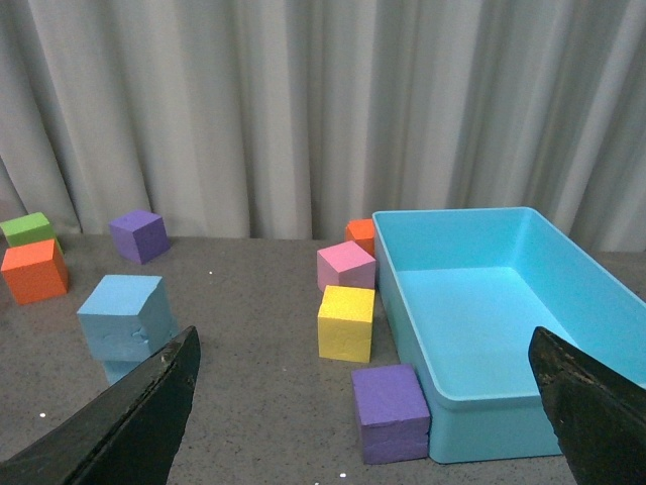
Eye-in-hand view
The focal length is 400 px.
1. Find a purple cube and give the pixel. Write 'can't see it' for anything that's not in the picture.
(x=392, y=412)
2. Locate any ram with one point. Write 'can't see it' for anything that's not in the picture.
can't see it
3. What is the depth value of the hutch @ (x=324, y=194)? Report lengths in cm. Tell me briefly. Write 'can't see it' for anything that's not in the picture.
can't see it
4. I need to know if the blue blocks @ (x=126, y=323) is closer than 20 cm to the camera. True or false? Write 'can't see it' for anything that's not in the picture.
False.
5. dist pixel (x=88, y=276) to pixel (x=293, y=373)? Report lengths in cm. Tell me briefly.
Roughly 38.5 cm in a straight line.
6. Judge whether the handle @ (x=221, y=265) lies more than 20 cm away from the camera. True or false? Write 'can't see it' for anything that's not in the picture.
can't see it
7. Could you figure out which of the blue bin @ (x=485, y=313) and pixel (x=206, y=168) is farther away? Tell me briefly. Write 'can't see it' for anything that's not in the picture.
Looks like pixel (x=206, y=168).
